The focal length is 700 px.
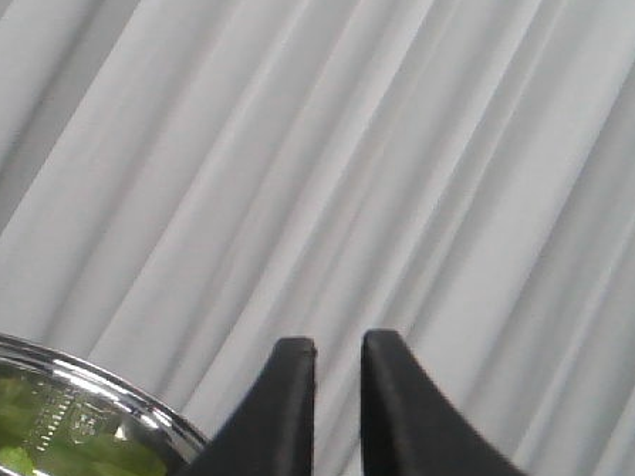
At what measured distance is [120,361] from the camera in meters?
0.806

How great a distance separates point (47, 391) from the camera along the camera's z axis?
0.560m

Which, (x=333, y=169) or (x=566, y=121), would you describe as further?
(x=566, y=121)

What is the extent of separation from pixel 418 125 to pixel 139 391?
468mm

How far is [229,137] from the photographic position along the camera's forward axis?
796mm

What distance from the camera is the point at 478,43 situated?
86.3 cm

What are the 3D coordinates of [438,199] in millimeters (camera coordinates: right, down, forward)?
(148, -47, 858)

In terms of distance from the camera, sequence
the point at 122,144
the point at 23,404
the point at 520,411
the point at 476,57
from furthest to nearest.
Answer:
the point at 520,411 > the point at 476,57 > the point at 122,144 > the point at 23,404

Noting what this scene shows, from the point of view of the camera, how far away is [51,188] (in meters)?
0.765

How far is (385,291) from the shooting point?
33.64 inches

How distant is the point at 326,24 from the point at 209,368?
1.400 feet

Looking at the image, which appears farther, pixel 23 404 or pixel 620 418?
pixel 620 418

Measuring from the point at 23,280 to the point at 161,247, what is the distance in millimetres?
148

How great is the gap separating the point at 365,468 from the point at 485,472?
3.8cm

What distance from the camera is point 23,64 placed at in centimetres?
75.0

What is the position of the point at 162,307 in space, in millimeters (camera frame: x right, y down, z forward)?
(-176, 79, 811)

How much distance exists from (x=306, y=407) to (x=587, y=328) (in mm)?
908

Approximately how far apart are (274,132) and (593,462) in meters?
0.611

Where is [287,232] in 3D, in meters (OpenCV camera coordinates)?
(-0.035, -0.007, 0.831)

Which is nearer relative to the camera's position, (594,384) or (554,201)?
(554,201)

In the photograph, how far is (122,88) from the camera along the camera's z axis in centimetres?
77.4

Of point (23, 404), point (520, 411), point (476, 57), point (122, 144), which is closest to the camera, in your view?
point (23, 404)

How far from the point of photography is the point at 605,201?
0.924m
